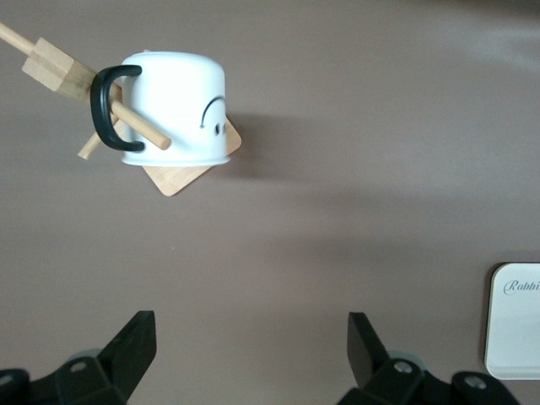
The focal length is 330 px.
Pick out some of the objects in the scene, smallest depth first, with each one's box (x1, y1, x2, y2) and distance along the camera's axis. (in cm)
wooden mug rack: [0, 23, 241, 196]; 21.1 cm
white mug: [90, 51, 229, 166]; 24.3 cm

